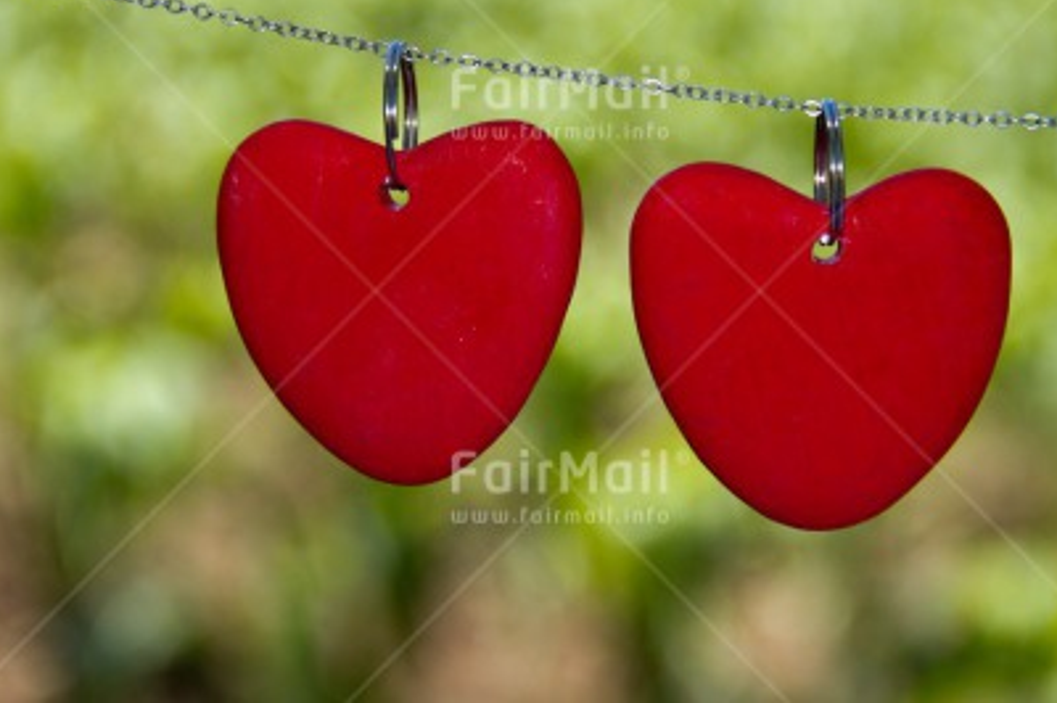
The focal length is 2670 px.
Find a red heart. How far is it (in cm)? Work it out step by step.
Location: (820, 331)
Edge pixels: (635, 305), (997, 355)
Span in the image = √((997 - 635)² + (355 - 305)²) = 365 px
Real span ≈ 4.0 cm
Distance = focal length × real span / span in the image = 2670 × 4.0 / 365 = 29.3 cm
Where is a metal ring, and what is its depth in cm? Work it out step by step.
Location: (392, 109)
Edge pixels: (397, 188), (400, 40)
Span in the image = √((400 - 397)² + (188 - 40)²) = 148 px
Real span ≈ 1.6 cm
Distance = focal length × real span / span in the image = 2670 × 1.6 / 148 = 28.9 cm
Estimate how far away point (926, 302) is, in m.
0.292
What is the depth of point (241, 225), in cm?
29.4
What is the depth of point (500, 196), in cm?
29.0
